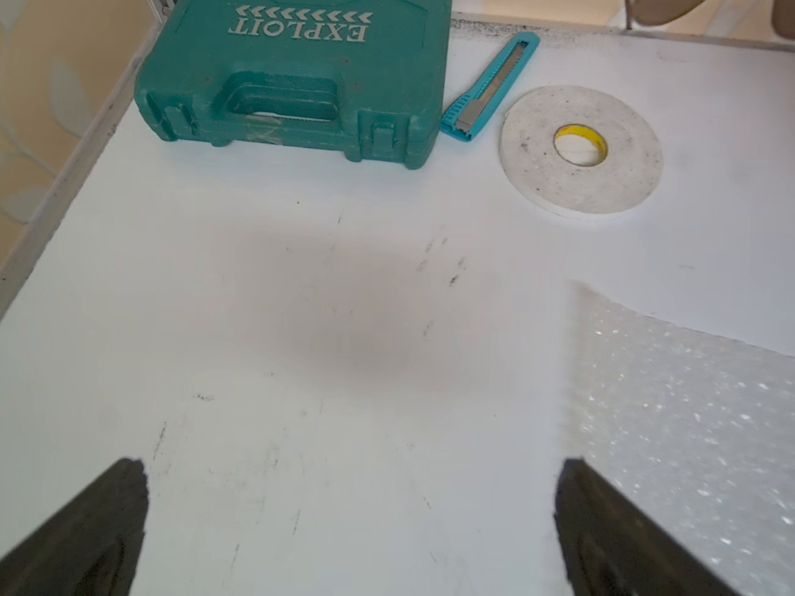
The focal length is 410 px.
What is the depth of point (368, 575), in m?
0.221
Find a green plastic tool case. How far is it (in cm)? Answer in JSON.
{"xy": [301, 50], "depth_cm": 33.2}
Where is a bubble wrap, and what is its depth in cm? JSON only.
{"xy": [776, 456], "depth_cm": 23.3}
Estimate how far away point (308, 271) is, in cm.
30.6
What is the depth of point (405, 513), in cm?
23.3
